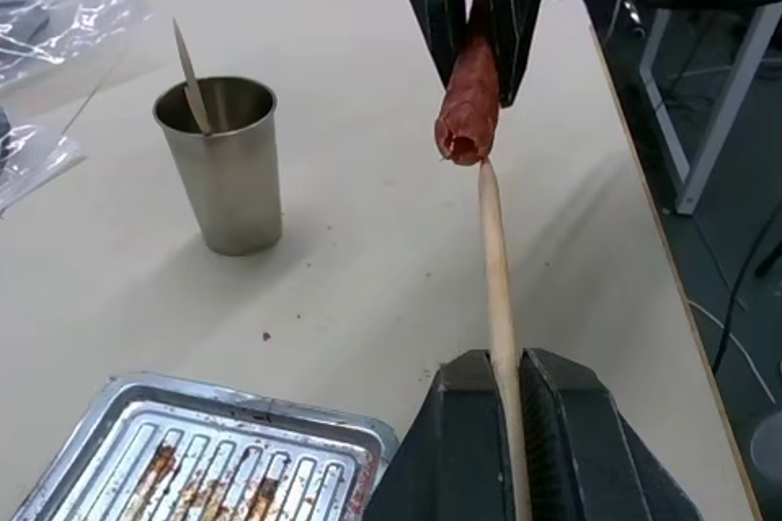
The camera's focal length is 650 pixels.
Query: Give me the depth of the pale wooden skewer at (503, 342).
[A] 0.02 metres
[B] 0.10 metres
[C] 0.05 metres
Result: [B]
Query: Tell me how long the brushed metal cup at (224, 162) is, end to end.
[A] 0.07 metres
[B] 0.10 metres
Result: [B]
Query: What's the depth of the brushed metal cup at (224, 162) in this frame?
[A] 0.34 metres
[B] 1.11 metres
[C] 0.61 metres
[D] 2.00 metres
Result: [A]
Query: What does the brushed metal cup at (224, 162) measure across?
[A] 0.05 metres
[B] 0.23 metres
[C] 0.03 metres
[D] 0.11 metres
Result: [A]
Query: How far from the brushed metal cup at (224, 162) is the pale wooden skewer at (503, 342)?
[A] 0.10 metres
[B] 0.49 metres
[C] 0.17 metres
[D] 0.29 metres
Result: [D]
